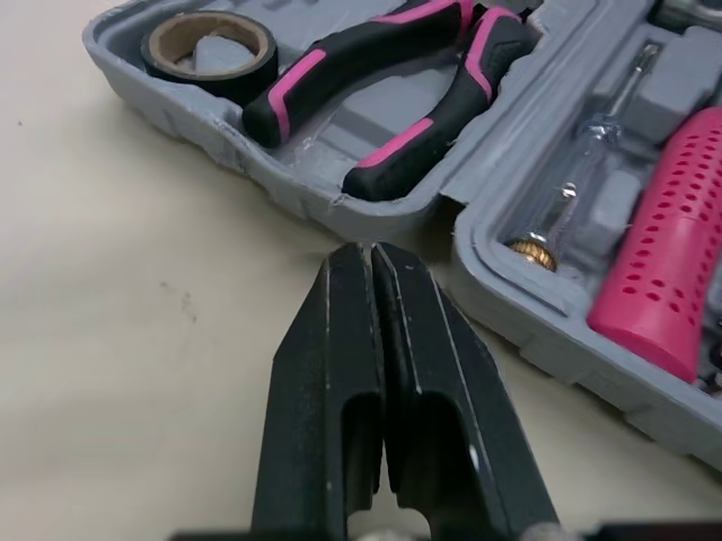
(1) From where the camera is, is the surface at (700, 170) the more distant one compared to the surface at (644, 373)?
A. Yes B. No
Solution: A
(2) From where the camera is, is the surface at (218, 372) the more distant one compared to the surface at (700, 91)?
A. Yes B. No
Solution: B
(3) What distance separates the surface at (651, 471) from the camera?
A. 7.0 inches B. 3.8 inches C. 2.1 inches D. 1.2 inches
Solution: B
